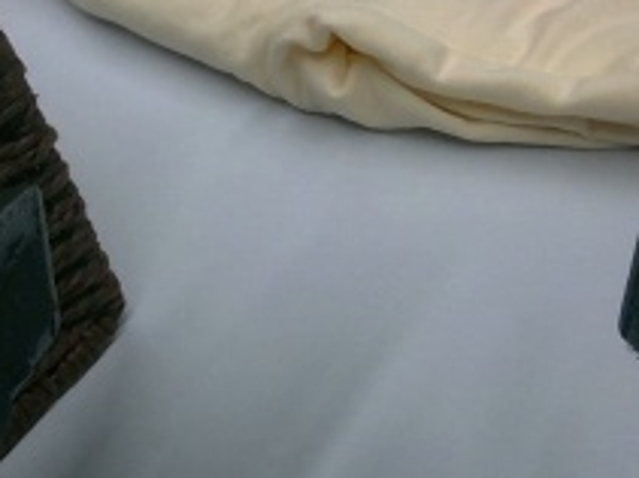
Identify whichever of pixel 155,276 and pixel 13,276 lies farther from the camera.
Pixel 155,276 is the more distant one.

Quick sanity check: pixel 165,291 more than 12 centimetres out from the camera? Answer yes or no.
Yes.

How far into the scene is pixel 531,270, counting from the camera?
About 17.2 centimetres.

Can you tell how far pixel 443,34 is from the camera?
Estimated at 20.3 centimetres.

Please tell me the depth of pixel 467,415 as seen from the camera.
About 14.5 centimetres from the camera.

At what distance from the camera does pixel 473,201 appear?
Roughly 19.1 centimetres from the viewpoint.

How far is it from pixel 155,276 over to pixel 13,276?
Just about 10.3 centimetres.

